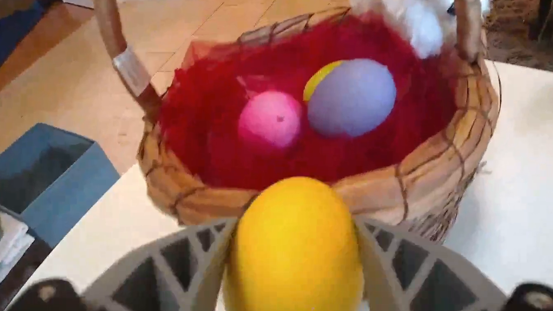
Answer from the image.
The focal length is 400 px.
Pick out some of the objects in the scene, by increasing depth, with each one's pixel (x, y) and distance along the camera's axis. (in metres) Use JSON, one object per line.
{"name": "purple egg", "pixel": [358, 95], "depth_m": 0.211}
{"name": "pink egg", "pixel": [270, 120], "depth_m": 0.231}

